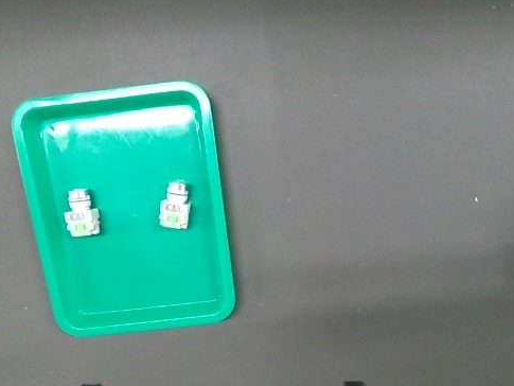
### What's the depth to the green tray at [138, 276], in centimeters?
60.6 cm

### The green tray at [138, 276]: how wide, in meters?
0.261 m

